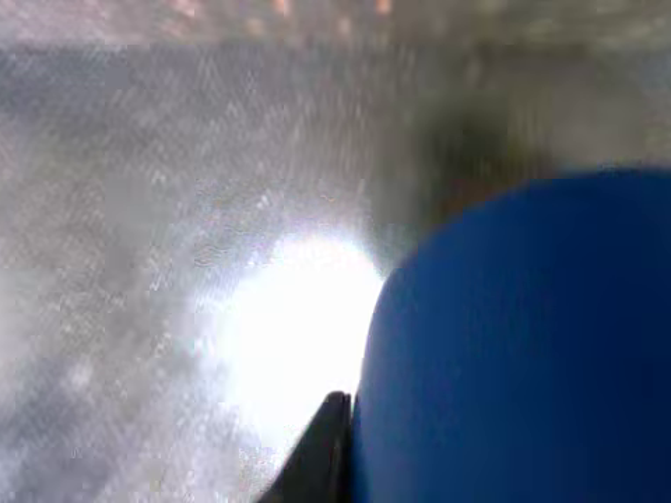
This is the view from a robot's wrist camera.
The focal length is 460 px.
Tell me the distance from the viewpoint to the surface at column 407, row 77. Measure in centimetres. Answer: 12.3 centimetres
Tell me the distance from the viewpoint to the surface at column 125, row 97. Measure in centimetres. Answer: 14.5 centimetres
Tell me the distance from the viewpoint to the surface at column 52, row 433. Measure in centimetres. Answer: 19.8 centimetres
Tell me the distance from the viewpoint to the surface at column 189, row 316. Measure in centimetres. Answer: 16.2 centimetres
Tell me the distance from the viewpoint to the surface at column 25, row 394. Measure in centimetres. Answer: 19.4 centimetres
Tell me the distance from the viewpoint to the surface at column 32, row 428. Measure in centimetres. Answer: 19.9 centimetres
